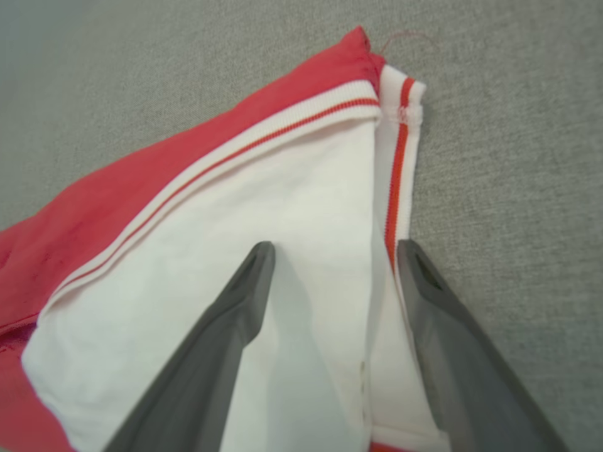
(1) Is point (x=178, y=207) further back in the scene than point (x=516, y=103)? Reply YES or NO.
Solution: YES
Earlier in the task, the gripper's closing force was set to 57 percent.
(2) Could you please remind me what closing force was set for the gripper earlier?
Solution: 57 percent
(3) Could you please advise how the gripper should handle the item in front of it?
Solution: Pinch the soft fabric gently at a folded edge and lift it slowly so the folds don't come undone.
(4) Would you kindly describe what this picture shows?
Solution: A folded piece of red and white fabric with red-striped white trim lies on a plain grey surface, with two dark gripper fingers reaching over it.
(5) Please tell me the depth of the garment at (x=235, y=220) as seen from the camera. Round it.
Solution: 0.12 metres
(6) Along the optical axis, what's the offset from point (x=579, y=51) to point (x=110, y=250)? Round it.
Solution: 0.05 metres
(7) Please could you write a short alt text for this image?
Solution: Dark gripper fingers poised over folded red and white cloth on a grey surface.
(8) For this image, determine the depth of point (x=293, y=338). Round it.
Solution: 0.10 metres
